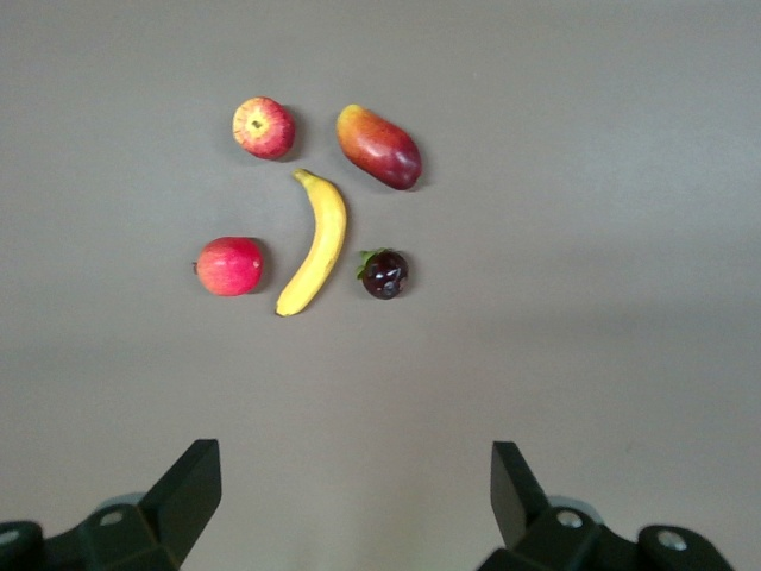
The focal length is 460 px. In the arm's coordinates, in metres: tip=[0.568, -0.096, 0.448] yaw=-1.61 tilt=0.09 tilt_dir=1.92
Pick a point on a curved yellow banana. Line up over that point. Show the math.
Curved yellow banana: at (326, 201)
Going straight down, the gripper lands at: (405, 295)
Offset right in the image ≈ -0.094 m
Offset up in the image ≈ 0.122 m
Image right, in the arm's axes = (cos(yaw), sin(yaw)) = (cos(-1.61), sin(-1.61)) = (-0.039, -0.999)
Image up, in the arm's axes = (-sin(yaw), cos(yaw)) = (0.999, -0.039)
Move = offset right × image right + offset up × image up = -0.094 × (-0.039, -0.999) + 0.122 × (0.999, -0.039) = (0.126, 0.089) m
Target = tip + move = (0.568, -0.096) + (0.126, 0.089) = (0.694, -0.007) m
Distance to move = √(0.126² + 0.089²) = 0.154 m
Lined up before moving (within 0.02 m)? 0.154 ≥ 0.02, so no
